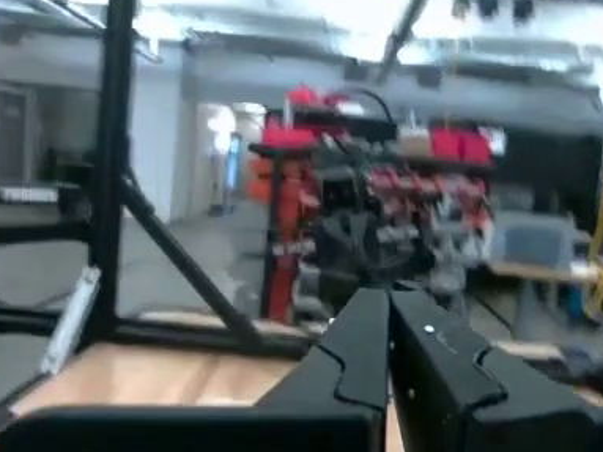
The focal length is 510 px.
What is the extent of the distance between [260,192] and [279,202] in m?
0.121

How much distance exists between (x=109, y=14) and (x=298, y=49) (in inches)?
136.73

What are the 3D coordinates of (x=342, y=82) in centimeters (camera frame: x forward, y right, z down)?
(397.0, 32.9, -112.6)

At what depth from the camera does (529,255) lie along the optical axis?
7.027 ft

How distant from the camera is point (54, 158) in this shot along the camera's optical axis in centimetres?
418.8

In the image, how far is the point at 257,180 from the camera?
2.553 metres

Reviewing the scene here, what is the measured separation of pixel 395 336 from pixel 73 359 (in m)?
0.683

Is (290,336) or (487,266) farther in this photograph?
(487,266)

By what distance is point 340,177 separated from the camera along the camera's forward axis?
600 mm

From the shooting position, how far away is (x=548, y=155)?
11.699 feet

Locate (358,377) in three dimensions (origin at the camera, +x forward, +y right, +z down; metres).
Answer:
(0.064, 0.007, 0.019)

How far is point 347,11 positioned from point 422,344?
13.702 feet

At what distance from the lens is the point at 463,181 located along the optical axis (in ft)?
7.134

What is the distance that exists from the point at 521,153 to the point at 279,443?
393.2 cm

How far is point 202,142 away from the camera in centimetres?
407.2

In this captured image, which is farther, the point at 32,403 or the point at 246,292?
the point at 246,292

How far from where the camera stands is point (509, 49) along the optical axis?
12.432 feet

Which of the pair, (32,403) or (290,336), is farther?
(290,336)

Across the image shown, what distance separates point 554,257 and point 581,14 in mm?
2557

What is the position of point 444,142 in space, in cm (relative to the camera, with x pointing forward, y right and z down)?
(217.5, 62.7, -36.3)

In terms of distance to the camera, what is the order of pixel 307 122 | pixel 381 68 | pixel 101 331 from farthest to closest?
1. pixel 381 68
2. pixel 307 122
3. pixel 101 331

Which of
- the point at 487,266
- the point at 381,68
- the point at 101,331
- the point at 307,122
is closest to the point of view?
the point at 101,331

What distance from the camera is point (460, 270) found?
2128 millimetres
